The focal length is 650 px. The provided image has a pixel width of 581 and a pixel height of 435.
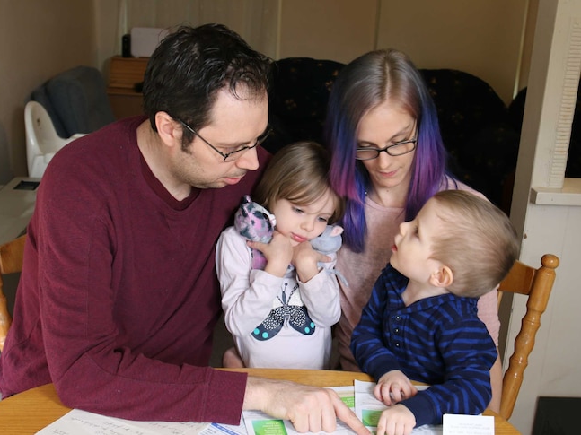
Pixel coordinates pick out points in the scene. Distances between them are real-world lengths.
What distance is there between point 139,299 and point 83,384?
268 millimetres

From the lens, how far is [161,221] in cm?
136

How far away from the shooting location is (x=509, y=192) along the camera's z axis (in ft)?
12.7

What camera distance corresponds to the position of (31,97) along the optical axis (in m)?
3.39

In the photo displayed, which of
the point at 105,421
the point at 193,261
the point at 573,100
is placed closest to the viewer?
the point at 105,421

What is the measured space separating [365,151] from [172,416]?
698 millimetres

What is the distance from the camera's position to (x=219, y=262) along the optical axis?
1.47 m

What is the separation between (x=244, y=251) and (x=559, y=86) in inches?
42.3

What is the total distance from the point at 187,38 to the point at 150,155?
0.25m

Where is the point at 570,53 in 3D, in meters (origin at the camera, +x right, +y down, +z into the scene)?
(0.79, -0.46, 1.84)

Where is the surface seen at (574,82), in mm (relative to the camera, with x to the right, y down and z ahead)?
(815, -387, 1867)

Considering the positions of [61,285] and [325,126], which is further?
[325,126]

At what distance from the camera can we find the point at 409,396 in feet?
3.90

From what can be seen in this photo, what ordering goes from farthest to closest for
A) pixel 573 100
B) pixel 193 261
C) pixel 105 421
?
pixel 573 100
pixel 193 261
pixel 105 421

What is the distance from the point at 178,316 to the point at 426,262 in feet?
1.87

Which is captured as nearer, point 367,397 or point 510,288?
point 367,397

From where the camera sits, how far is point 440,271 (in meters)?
1.26

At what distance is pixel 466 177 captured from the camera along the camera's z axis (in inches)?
151

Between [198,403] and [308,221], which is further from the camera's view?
[308,221]

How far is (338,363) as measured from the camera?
72.3 inches

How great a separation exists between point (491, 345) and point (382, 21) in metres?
4.34

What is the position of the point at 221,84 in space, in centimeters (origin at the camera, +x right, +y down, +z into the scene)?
(-13, -25, 123)

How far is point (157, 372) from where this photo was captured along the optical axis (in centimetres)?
117
